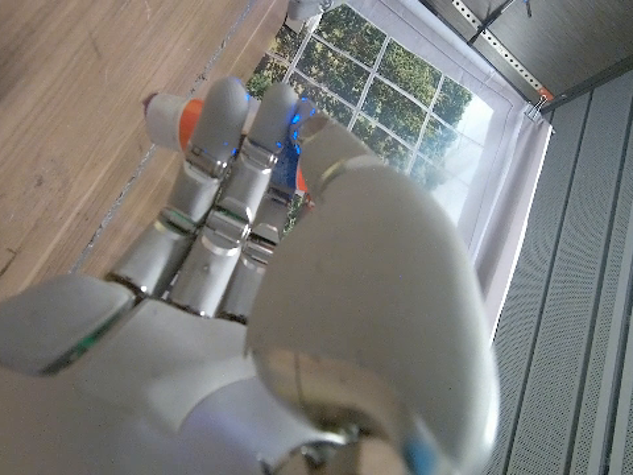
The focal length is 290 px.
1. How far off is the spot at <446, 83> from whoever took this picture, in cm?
Roughly 90.7 centimetres.
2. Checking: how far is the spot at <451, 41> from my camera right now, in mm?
Roughly 902 millimetres.
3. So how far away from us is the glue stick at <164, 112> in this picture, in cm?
Roughly 12.5 centimetres.
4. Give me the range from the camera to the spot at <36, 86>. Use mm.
Roughly 164 millimetres.
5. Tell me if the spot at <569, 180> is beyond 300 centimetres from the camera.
No.
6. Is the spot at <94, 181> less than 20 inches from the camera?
Yes.
